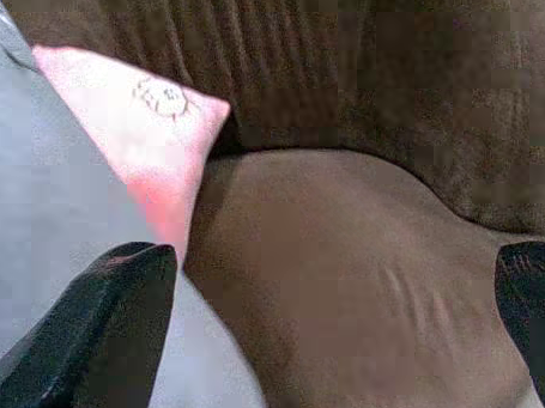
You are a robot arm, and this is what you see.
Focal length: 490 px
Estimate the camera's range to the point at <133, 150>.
about 56.9 centimeters
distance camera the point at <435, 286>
about 50.5 centimeters
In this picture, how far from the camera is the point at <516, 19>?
about 48.4 centimeters
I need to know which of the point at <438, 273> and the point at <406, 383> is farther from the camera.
the point at <438, 273>
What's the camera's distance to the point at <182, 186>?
about 58.6 centimeters
